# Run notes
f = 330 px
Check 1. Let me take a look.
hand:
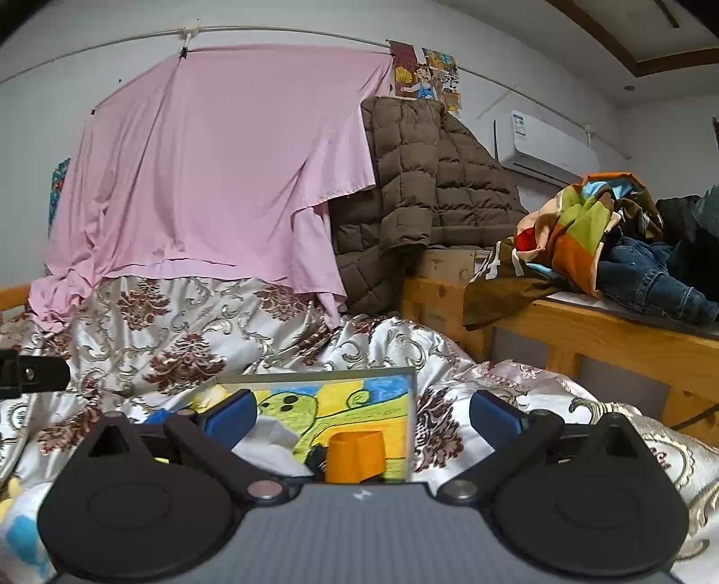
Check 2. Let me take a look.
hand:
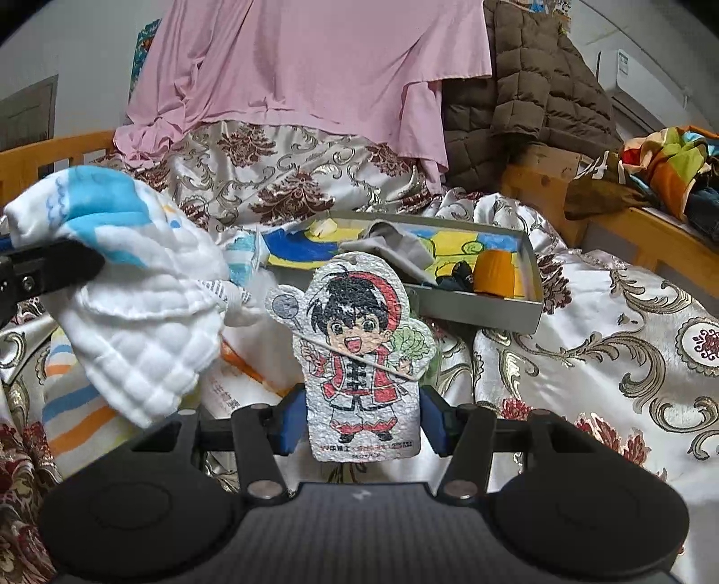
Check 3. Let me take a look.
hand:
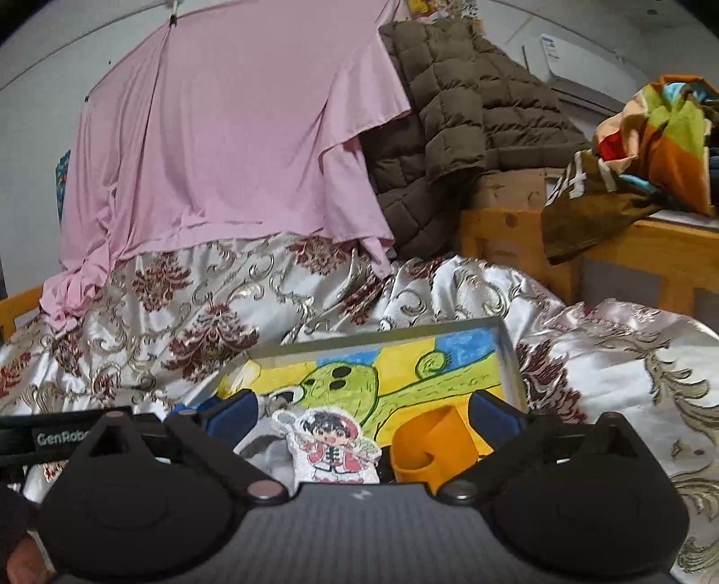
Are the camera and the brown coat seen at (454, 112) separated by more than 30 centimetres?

yes

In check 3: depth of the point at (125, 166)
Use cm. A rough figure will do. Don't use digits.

eighty-two centimetres

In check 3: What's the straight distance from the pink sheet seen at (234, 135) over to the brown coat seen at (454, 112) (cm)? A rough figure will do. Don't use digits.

seventy centimetres

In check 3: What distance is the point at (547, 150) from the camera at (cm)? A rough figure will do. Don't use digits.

fifty-five centimetres

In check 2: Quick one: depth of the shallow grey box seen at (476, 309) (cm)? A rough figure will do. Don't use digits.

thirty-one centimetres

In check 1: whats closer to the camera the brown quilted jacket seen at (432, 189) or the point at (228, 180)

the brown quilted jacket seen at (432, 189)

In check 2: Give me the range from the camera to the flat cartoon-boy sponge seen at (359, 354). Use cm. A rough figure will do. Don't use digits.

thirteen centimetres

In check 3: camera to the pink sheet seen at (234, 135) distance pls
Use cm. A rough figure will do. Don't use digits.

eighty-nine centimetres

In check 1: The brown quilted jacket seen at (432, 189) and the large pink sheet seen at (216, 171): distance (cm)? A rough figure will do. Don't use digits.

seventy-six centimetres

